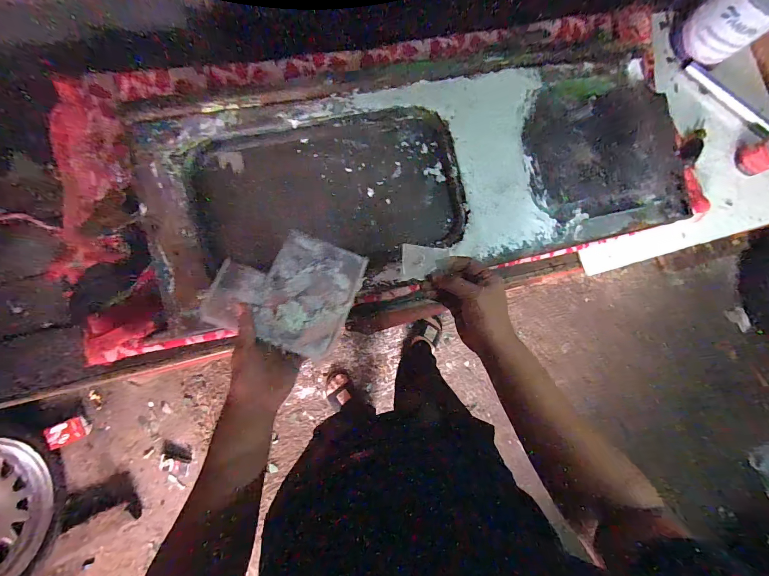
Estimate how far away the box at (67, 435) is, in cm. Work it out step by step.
Endpoints: (46, 442), (91, 423)
Physical span ≈ 17.5 cm
Span in the image = √((91 − 46)² + (442 − 423)²) = 49 px
Focal length ≈ 340 px
Distance = focal length × physical span ÷ span in the image = 340 × 17.5 ÷ 49 = 121.4 cm
